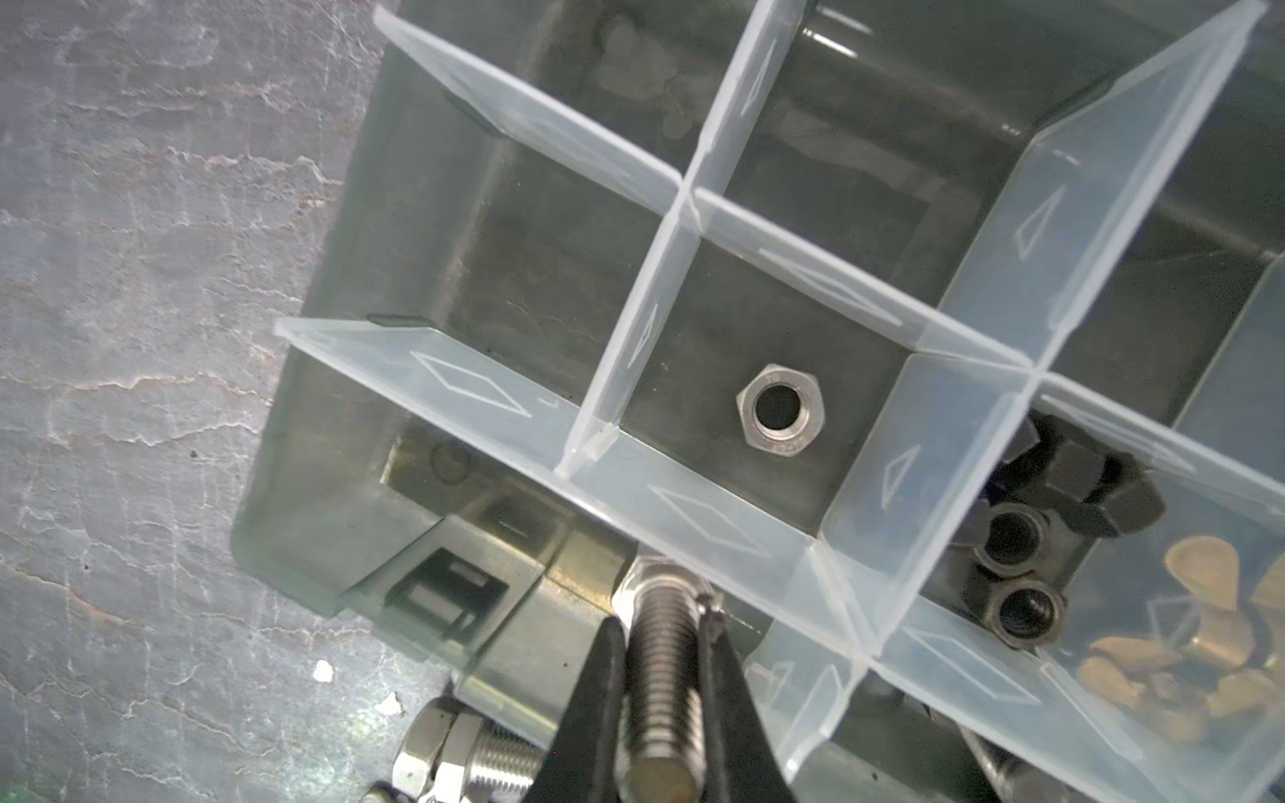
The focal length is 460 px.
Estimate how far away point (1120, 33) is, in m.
0.092
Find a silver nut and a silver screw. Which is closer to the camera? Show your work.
Silver nut: pixel (778, 403), depth ~ 14.2 cm
Silver screw: pixel (662, 729), depth ~ 6.9 cm
Compare the depths: 6.9 < 14.2
Closer to the camera: silver screw
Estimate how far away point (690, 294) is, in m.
0.143
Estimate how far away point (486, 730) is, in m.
0.164
